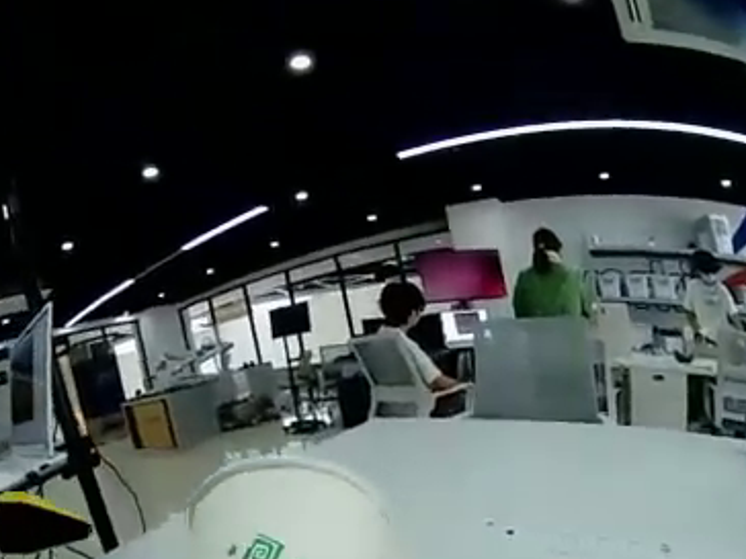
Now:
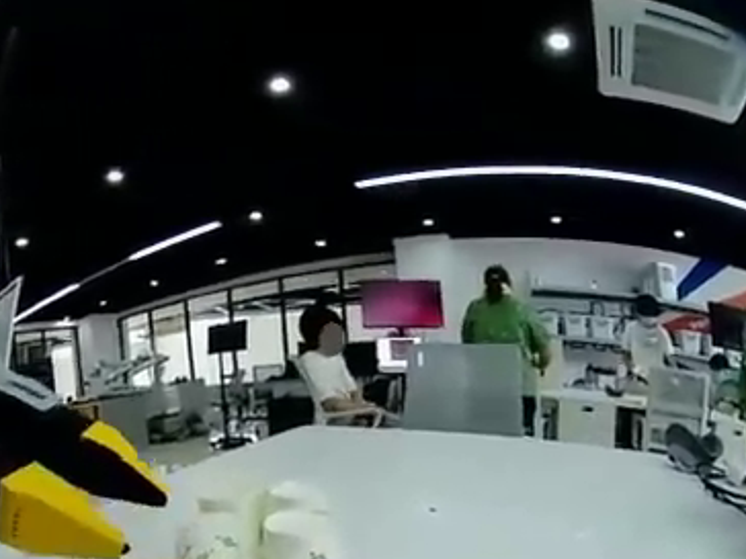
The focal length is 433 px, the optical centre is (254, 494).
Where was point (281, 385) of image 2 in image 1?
[350, 365]
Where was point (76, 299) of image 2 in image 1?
[134, 293]
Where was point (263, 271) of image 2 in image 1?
[318, 250]
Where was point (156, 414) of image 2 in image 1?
[225, 402]
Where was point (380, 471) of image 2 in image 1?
[449, 476]
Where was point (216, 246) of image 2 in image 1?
[267, 230]
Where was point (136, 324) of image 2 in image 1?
[197, 313]
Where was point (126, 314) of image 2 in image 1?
[185, 304]
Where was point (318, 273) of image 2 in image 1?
[374, 247]
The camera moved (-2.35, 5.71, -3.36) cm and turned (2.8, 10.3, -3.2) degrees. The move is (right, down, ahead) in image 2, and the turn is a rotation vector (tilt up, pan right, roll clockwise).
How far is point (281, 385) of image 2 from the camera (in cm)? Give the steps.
Match in image 1: (350, 365)
Lens distortion: small
With the camera's turn undone = (350, 365) rotated by (-2.8, -10.3, 3.2) degrees = (276, 394)
Disparity in y = 394 - 385 = 9 px, too small to triangulate
Depth ≈ 473.2 cm
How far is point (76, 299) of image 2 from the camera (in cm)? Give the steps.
Match in image 1: (134, 293)
Lens distortion: too large to triangulate
Depth ≈ 517.0 cm
